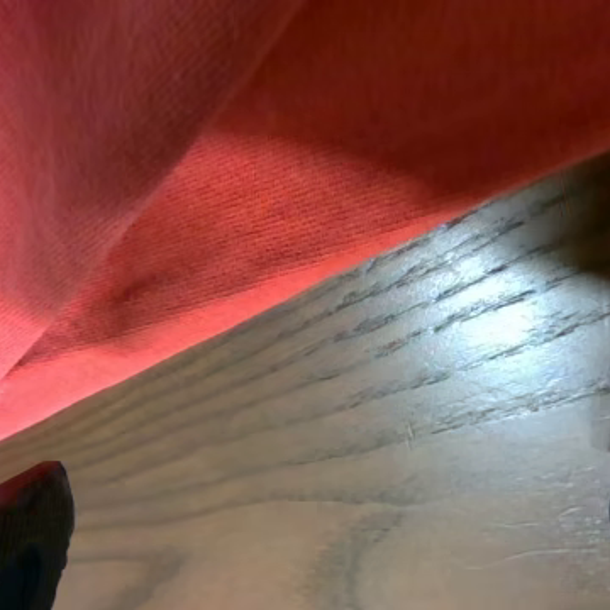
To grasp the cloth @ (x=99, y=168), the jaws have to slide left.
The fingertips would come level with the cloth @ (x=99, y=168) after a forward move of 2 cm.
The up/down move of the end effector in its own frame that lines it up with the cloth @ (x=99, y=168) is 5 cm up.
